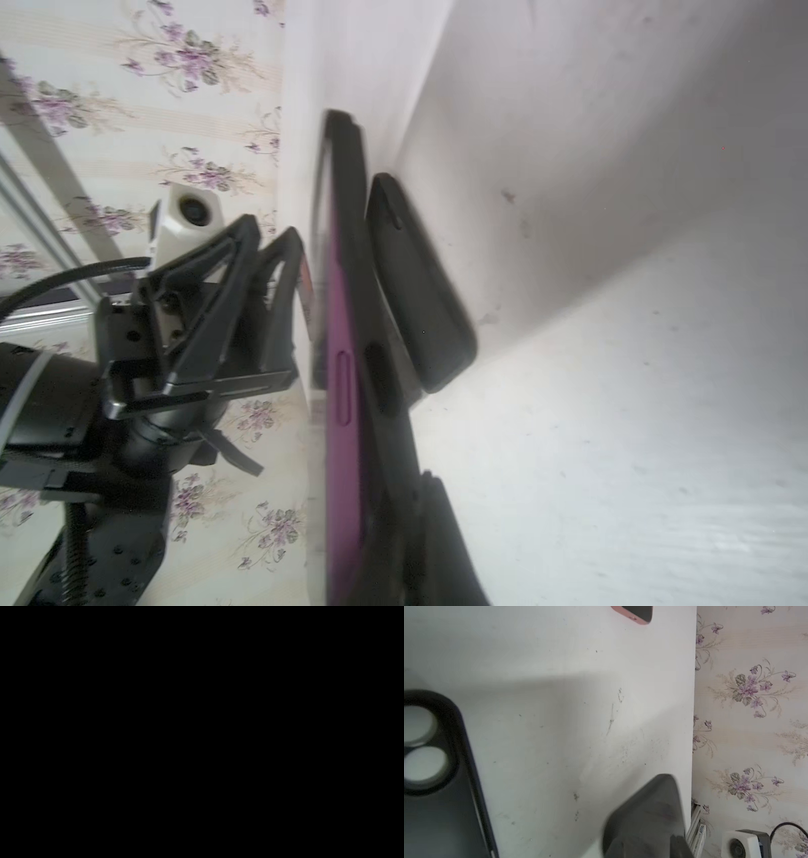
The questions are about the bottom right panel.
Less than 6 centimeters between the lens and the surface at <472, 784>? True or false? False.
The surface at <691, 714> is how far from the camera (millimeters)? 456 millimeters.
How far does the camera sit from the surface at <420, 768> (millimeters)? 120 millimeters.
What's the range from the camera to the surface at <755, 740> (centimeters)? 49 centimeters.
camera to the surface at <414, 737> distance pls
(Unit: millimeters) 117 millimeters.
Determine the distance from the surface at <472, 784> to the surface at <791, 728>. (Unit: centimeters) 57 centimeters.
